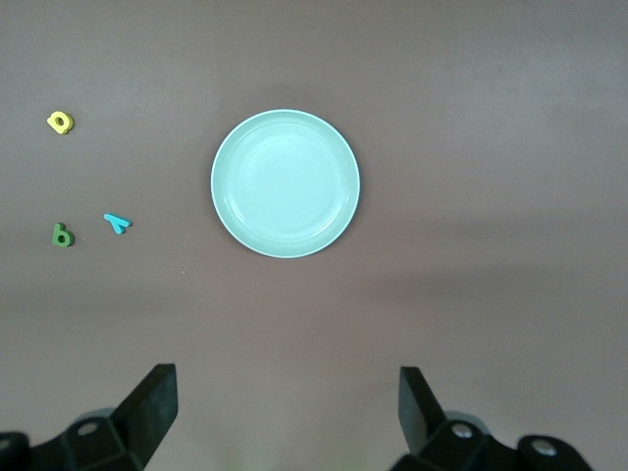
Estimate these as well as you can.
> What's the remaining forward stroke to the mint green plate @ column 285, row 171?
14.8 in ahead.
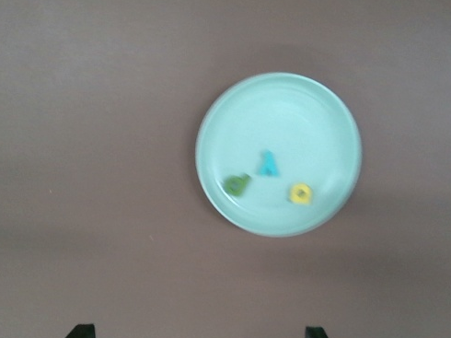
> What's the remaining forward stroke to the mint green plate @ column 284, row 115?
11.6 in ahead.
